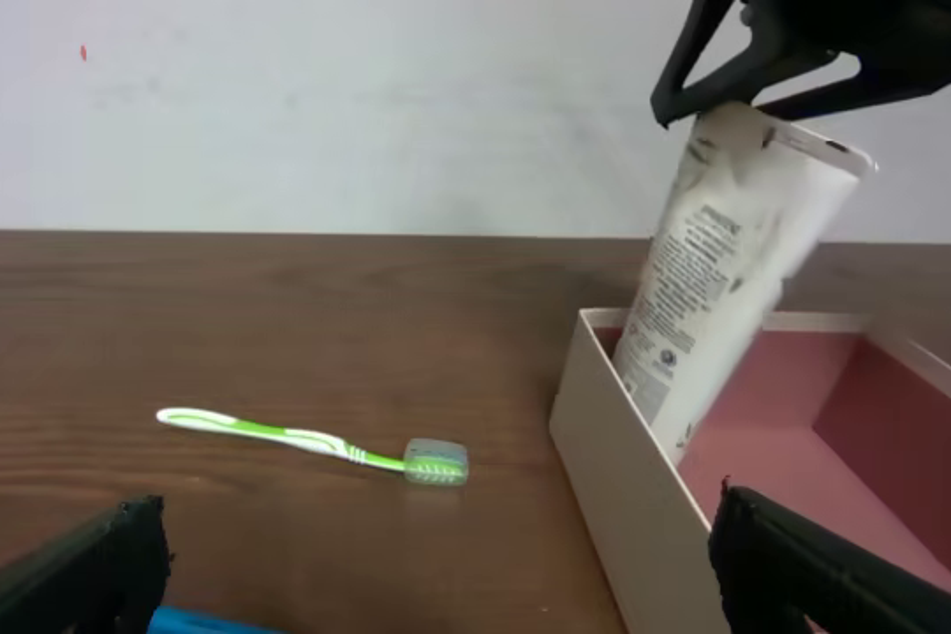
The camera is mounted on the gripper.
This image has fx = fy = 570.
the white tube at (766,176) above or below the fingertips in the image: above
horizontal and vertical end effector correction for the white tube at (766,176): right by 5.2 inches / up by 1.0 inches
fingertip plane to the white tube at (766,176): 5.9 inches
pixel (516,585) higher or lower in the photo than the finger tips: lower
